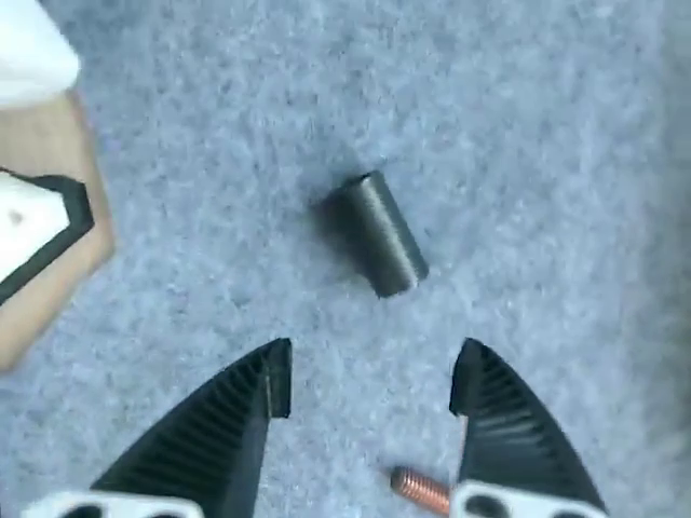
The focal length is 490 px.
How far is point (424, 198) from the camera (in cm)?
16.1
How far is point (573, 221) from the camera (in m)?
0.169
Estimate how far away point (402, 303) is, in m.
0.165
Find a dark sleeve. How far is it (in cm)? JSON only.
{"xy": [380, 234], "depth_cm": 14.6}
